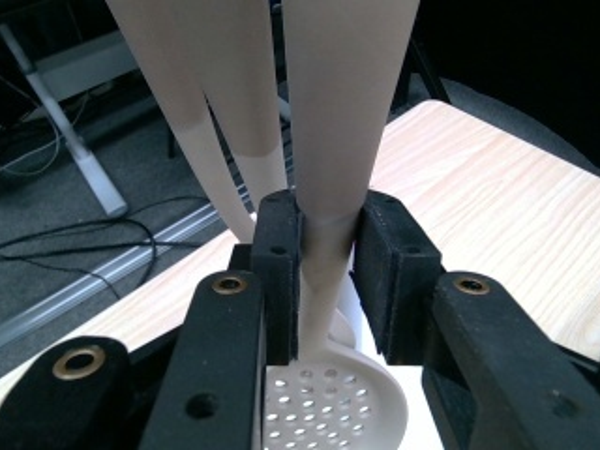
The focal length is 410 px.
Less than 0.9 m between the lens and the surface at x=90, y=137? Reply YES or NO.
NO
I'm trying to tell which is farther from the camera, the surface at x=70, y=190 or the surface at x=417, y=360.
the surface at x=70, y=190
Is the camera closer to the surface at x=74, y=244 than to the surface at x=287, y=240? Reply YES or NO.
NO
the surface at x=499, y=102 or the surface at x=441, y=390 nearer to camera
The surface at x=441, y=390 is closer to the camera.
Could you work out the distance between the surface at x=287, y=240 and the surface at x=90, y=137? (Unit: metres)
That's roughly 1.87 m.
